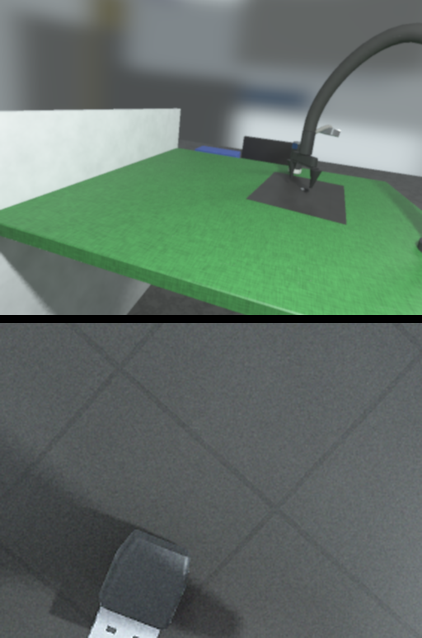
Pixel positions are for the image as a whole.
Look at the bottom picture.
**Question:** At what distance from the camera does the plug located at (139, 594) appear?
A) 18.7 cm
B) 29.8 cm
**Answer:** A

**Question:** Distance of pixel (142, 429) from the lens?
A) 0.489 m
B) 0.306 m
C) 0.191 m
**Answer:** C

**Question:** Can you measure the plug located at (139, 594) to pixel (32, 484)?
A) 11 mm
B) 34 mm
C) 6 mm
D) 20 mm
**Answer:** B

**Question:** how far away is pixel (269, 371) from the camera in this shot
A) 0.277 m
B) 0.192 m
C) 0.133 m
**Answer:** B

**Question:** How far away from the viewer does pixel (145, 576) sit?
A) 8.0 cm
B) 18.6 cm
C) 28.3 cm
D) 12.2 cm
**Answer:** B

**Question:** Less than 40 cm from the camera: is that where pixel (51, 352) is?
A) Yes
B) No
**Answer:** A

